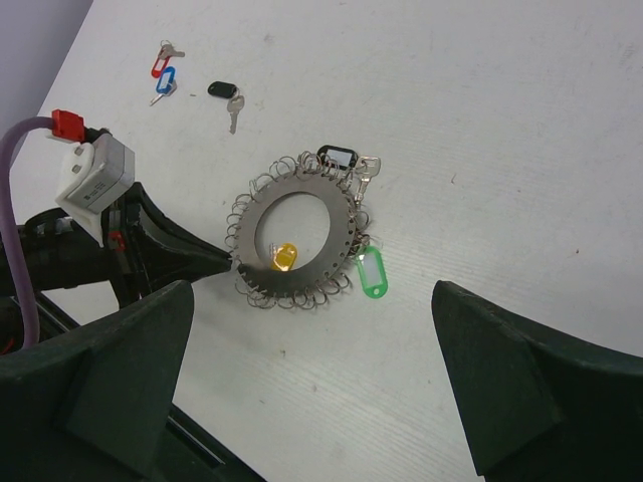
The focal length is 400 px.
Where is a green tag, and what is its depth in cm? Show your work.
Position in the image: (369, 258)
Edge pixels: (366, 247), (377, 297)
Size in the image = √((377 - 366)² + (297 - 247)²) = 51 px
Real size ≈ 4.7 cm
Distance from the camera = focal length · real size / size in the image = 400 · 4.7 / 51 = 36.9 cm
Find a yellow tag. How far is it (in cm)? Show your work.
Position in the image: (284, 256)
Edge pixels: (280, 270), (289, 243)
Size in the image = √((289 - 280)² + (270 - 243)²) = 28 px
Real size ≈ 2.9 cm
Distance from the camera = focal length · real size / size in the image = 400 · 2.9 / 28 = 41.4 cm
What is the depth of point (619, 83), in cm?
30.9
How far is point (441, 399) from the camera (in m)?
0.305
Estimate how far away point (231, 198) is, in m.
0.459
